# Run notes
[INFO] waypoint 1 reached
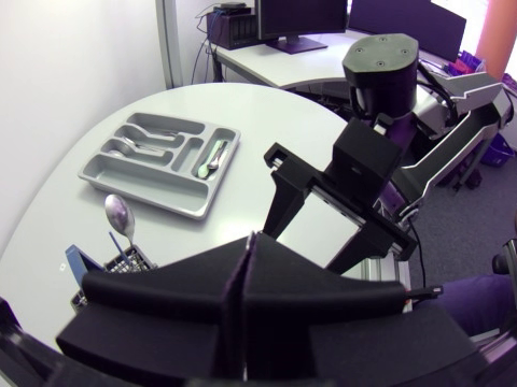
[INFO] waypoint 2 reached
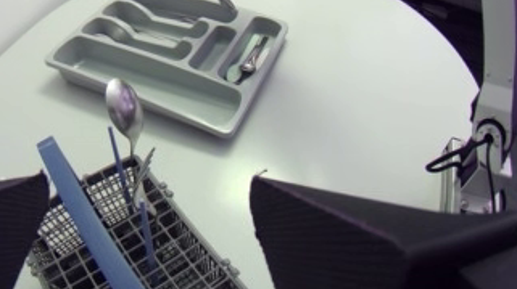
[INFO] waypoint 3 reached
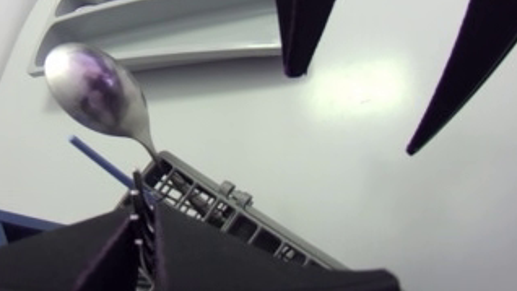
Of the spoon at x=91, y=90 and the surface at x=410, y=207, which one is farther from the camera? surface at x=410, y=207
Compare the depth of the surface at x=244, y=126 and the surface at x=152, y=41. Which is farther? surface at x=152, y=41
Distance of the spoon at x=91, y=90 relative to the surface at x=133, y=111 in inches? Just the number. 1.0
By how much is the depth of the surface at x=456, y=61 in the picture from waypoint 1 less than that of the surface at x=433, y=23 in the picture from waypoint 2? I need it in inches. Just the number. 29.4
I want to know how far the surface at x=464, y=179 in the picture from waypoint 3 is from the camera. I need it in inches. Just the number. 10.0
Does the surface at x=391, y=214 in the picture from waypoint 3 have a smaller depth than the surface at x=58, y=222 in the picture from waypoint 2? yes
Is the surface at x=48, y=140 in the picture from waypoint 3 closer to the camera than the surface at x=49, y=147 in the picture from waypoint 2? no
